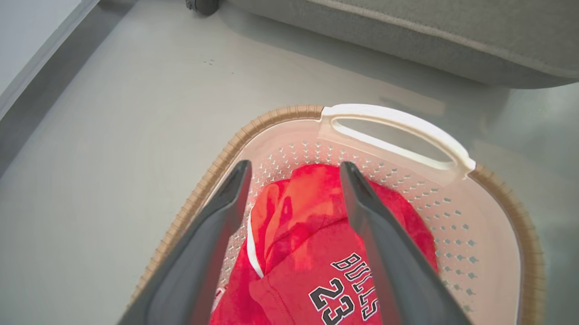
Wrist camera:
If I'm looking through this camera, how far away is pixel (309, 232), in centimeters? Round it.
approx. 21 cm
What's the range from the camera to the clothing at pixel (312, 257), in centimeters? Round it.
approx. 20 cm
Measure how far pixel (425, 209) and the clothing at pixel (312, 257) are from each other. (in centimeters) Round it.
approx. 12 cm
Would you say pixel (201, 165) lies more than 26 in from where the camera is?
no
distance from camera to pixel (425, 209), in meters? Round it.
approx. 0.22 m
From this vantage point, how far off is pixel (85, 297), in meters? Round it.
approx. 0.29 m
